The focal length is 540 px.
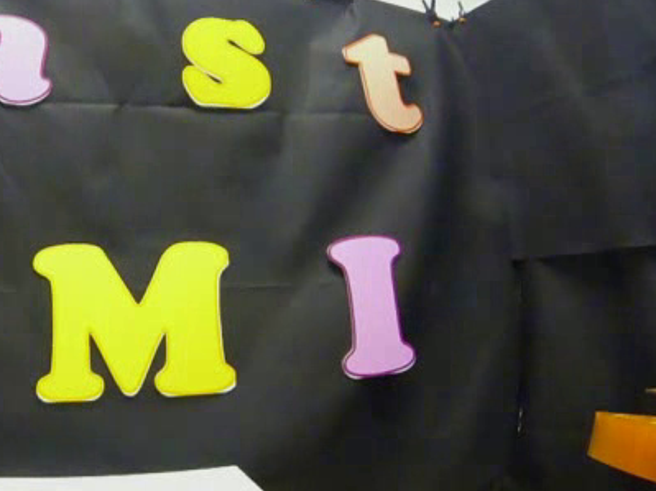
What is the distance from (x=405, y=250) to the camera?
1.104 metres

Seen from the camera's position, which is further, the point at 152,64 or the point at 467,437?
the point at 467,437

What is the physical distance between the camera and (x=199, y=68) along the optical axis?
1002mm

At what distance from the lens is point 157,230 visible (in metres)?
0.887

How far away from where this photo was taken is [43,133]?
810 millimetres

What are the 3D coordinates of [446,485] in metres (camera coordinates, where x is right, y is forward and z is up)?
(0.336, 1.097, -0.575)

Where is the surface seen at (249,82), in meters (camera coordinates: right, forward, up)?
(-0.135, 1.050, 0.379)

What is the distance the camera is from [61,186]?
2.655 feet

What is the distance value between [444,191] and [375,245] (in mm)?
269

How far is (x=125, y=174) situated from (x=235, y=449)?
0.592 meters

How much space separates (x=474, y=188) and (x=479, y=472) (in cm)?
73.0

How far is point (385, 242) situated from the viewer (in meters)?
1.082

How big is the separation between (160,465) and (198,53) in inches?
35.63

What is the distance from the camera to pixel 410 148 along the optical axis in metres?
1.188

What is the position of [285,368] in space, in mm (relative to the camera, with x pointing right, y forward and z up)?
(-70, 938, -249)

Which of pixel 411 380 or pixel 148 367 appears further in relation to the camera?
pixel 411 380

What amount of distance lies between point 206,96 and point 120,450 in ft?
2.532

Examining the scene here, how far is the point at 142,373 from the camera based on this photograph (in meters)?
0.820

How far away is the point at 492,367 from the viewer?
1191 millimetres

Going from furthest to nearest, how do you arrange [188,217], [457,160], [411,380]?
[457,160], [411,380], [188,217]

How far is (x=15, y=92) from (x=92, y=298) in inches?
17.96

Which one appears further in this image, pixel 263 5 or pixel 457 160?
pixel 457 160

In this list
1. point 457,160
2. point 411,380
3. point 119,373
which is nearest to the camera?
point 119,373
